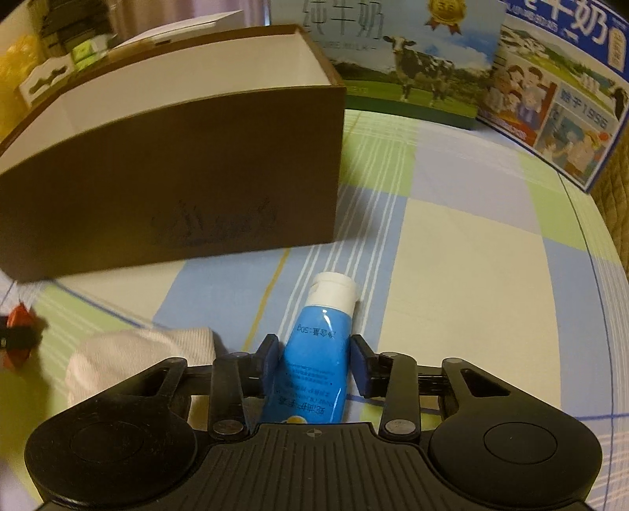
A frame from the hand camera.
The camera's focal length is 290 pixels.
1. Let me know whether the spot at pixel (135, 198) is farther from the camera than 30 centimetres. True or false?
false
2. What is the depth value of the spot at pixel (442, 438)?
5.2 centimetres
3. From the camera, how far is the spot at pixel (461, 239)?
22.2 centimetres
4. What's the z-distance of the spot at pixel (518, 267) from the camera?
20.7 centimetres
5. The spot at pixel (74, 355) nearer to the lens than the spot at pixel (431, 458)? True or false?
false
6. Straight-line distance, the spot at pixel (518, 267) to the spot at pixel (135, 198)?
29.2 centimetres
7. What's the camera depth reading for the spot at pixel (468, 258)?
21.1 centimetres
